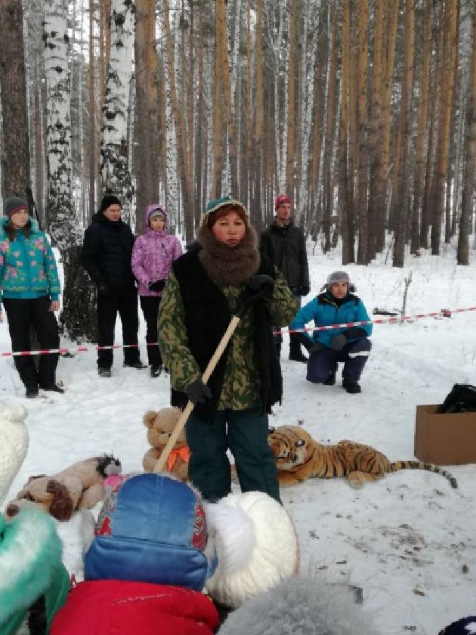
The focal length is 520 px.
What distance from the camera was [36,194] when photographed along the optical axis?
26124 millimetres

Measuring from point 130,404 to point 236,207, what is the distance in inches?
118

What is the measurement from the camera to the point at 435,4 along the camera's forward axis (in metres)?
18.2

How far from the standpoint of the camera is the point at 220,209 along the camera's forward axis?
2656 mm

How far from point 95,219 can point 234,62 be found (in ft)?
61.8

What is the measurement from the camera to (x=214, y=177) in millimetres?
16798

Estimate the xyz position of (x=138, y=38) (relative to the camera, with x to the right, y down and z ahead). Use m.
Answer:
(-1.92, -5.36, 10.03)

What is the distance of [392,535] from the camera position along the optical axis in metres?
2.93

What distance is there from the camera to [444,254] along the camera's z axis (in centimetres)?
1849

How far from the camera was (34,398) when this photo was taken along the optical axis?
514 cm

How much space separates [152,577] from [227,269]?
168 centimetres

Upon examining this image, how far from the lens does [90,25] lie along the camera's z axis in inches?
764

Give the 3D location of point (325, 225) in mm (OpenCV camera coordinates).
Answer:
(3388, -3549, 20056)

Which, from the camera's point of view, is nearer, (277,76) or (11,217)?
(11,217)

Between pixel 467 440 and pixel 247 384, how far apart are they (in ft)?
6.33

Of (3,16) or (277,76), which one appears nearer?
(3,16)

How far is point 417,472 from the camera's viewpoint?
3.62 m

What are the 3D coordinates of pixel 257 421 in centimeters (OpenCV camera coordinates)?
(11, 56, 281)

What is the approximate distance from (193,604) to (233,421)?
165cm

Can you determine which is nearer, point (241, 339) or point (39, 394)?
point (241, 339)

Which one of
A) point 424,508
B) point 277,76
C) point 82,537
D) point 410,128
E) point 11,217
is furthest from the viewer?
point 277,76

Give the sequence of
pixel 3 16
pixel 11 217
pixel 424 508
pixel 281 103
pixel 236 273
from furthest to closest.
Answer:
pixel 281 103
pixel 3 16
pixel 11 217
pixel 424 508
pixel 236 273

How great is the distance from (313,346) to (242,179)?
20.1m
